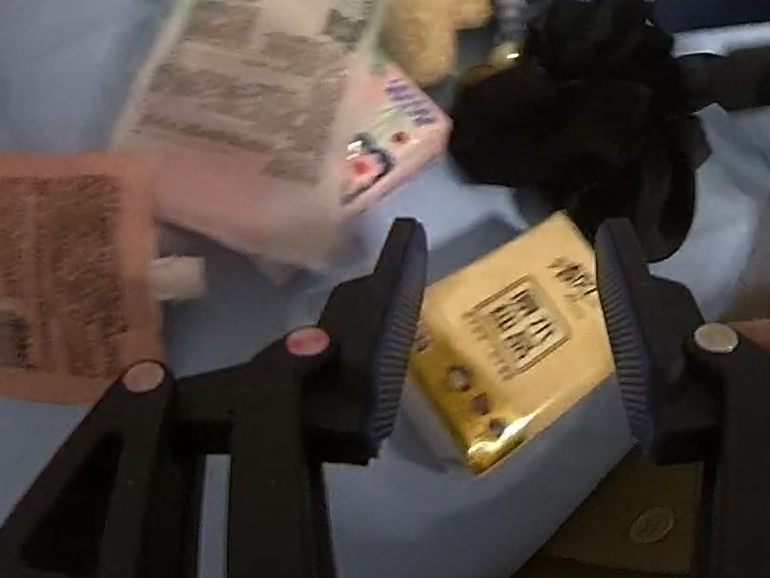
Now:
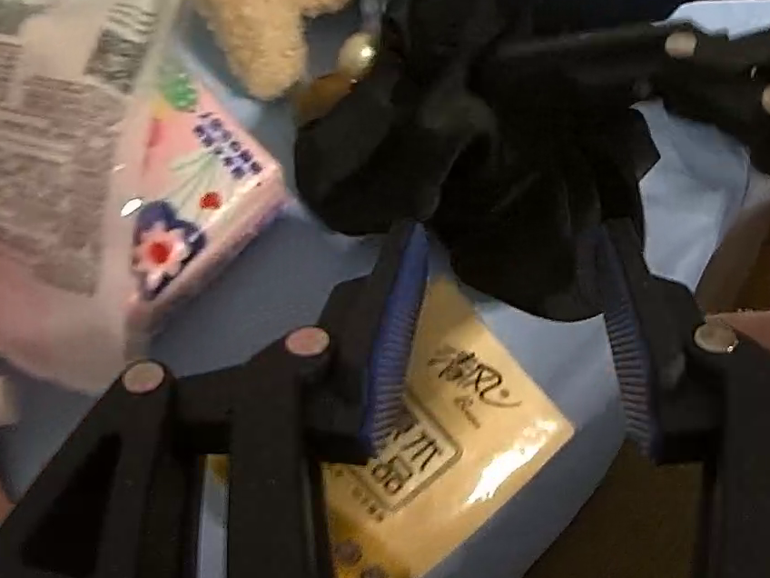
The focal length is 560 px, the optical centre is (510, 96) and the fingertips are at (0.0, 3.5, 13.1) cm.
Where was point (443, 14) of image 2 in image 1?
[566, 32]
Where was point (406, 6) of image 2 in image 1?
[543, 22]
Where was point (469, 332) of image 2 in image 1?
[577, 250]
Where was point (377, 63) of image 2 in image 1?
[520, 61]
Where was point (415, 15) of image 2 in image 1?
[550, 29]
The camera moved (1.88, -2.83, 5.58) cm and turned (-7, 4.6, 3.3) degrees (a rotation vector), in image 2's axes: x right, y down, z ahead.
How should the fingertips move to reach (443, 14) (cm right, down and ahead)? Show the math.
In image 1: (566, 32)
Lens distortion: small
Corrected for the turn = (566, 32) rotated by (7, -4.6, -3.3) degrees = (516, -40)
Shift in x = 516 − 443 = 73 px
Pixels from centre = 516 − 510 = 6 px
Depth = (focal length × move right − pixels from centre × move ahead) ÷ shift = (560 × 1.88 − 6 × 5.58) ÷ 73 = (1052.8 − 33.48) ÷ 73 = 1019.32 ÷ 73 = 14.0 cm
Right of the camera = (x − centre x) × depth ÷ focal length = (443 − 510) × 14.0 ÷ 560 = -1.7 cm
Down from the camera = (y − centre y) × depth ÷ focal length = (14 − 96) × 14.0 ÷ 560 = -2.0 cm
From the fingertips = (right, down, depth) − fingertips = (-1.7, -2.0, 14.0) − (0.0, 3.5, 13.1) = (-1.7, -5.5, 0.9) cm
Would closing now pinch that exact spot? no
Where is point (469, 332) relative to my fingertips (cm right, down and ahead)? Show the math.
In image 1: (577, 250)
Lens distortion: large, but it has little effect on this depth
Corrected for the turn = (577, 250) rotated by (7, -4.6, -3.3) degrees = (537, 175)
Shift in y = 175 − 332 = -157 px
Pixels from centre = 175 − 96 = 79 px
Depth = (focal length × move down − pixels from centre × move ahead) ÷ shift = (560 × (-2.83) − 79 × 5.58) ÷ (-157) = (-1584.8 − 440.82) ÷ (-157) = -2025.62 ÷ (-157) = 12.9 cm
Right of the camera ≈ -1.0 cm
Down from the camera ≈ 5.8 cm
From the fingertips = (right, down, depth) − fingertips = (-1.0, 5.8, 12.9) − (0.0, 3.5, 13.1) = (-1.0, 2.3, -0.2) cm
Would closing now pinch that exact spot? no
